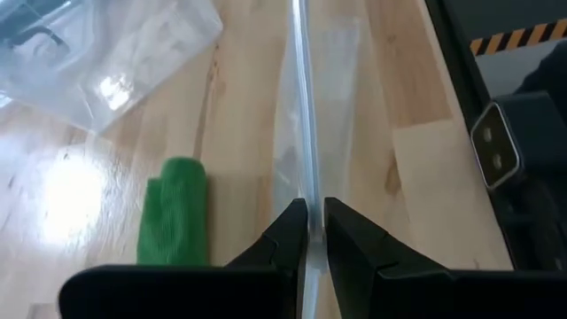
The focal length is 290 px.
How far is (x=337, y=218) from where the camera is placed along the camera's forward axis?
8.5 centimetres

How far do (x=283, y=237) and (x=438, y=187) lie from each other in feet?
0.558

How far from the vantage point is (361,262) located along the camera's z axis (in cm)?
6.6

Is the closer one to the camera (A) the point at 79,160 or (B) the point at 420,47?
(B) the point at 420,47

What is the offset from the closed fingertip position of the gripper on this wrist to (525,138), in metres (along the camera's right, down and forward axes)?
(0.115, -0.031, 0.038)

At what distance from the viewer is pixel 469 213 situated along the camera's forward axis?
0.620ft

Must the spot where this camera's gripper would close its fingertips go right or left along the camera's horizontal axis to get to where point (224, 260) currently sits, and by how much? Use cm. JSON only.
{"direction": "left", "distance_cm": 5.9}

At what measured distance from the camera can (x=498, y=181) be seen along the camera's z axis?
0.552 ft

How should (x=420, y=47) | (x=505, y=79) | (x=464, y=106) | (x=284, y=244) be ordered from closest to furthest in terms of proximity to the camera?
(x=284, y=244), (x=464, y=106), (x=420, y=47), (x=505, y=79)

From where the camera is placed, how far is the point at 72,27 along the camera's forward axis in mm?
493

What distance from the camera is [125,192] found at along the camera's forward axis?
0.297 m

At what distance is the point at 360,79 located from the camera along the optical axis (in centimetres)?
26.1

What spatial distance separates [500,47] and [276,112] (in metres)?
1.190

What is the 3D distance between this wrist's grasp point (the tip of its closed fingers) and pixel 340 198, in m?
0.117

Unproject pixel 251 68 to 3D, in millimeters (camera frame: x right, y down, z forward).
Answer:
(-37, -102, 312)

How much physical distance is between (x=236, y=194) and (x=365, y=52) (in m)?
0.179

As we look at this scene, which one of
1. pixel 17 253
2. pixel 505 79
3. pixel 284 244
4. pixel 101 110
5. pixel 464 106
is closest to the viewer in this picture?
pixel 284 244

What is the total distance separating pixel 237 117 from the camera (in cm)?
29.0

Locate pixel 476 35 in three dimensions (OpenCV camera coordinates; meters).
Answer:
(0.725, -0.482, 1.078)

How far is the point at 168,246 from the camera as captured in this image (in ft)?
0.676

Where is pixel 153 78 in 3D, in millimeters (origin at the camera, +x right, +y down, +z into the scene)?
(-165, -104, 357)

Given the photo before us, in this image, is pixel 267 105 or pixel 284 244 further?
pixel 267 105

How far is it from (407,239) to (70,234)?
327mm

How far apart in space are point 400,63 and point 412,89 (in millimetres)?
30

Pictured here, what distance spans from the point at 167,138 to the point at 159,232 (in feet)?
0.424

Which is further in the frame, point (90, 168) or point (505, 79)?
point (505, 79)

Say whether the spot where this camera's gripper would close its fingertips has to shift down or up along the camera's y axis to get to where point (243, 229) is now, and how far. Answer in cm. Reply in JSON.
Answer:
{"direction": "down", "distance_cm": 3.7}
